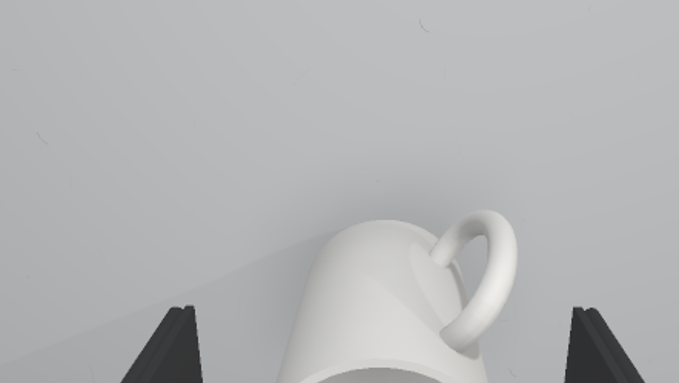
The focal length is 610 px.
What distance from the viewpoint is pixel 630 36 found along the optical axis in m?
0.250

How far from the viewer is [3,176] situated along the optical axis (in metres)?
0.293

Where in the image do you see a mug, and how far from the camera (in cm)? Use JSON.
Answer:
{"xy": [398, 323], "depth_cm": 19.6}

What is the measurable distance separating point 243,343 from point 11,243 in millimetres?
119

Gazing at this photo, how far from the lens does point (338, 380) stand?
0.913ft

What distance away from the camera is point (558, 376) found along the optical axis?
303mm

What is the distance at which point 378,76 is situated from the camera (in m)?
0.264

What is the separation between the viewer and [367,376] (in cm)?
29.0

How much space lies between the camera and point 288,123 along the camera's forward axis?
27.4 centimetres

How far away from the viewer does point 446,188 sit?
0.277m

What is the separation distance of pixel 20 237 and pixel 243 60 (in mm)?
138

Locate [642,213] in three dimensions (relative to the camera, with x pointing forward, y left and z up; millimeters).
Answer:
(273, -140, -10)

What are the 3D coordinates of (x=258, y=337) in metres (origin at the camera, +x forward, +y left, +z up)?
(0.309, 0.040, -0.073)
